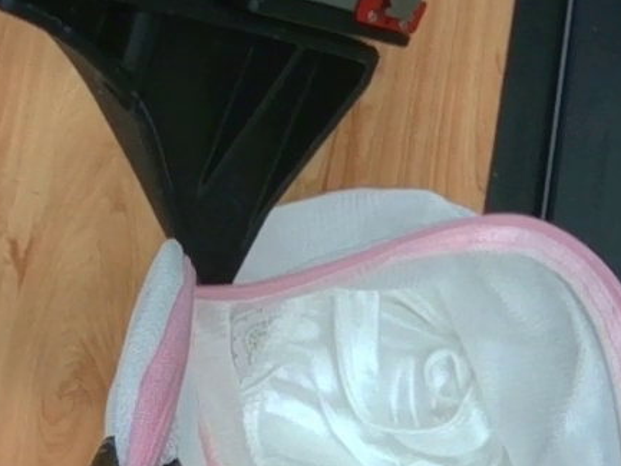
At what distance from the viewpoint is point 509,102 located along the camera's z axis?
1.424ft

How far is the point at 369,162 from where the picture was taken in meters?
0.428

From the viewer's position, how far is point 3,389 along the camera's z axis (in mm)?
407

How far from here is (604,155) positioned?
1.383ft

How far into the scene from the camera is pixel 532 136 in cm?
42.9

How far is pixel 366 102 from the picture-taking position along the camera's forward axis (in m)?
0.434

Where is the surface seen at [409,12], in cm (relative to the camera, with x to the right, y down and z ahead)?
(2.0, -4.8, 22.1)

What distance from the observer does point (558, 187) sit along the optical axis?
1.378 ft

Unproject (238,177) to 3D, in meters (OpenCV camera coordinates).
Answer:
(-0.020, -0.014, 0.250)

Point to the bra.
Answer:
(366, 407)

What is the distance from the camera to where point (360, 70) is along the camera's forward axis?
23.8 cm

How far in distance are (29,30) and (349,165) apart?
0.562 ft

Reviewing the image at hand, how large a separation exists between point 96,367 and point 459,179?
7.02 inches
